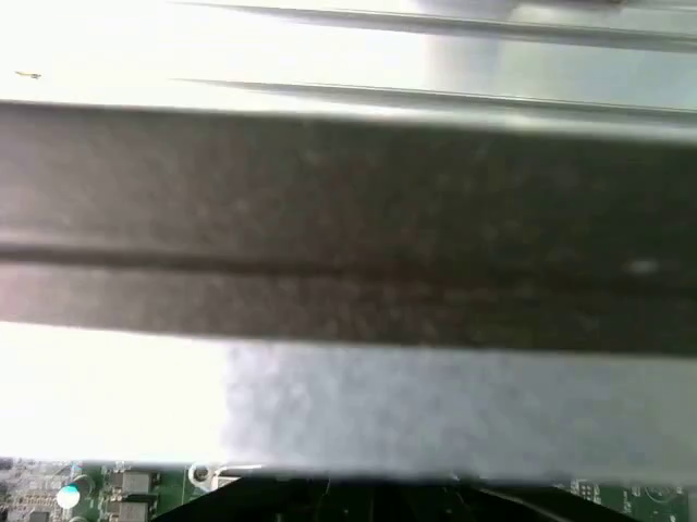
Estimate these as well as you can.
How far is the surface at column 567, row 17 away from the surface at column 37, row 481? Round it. About 0.31 m
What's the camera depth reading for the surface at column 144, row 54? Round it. About 0.21 m
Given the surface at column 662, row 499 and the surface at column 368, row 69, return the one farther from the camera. The surface at column 368, row 69
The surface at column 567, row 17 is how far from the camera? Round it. About 0.21 m
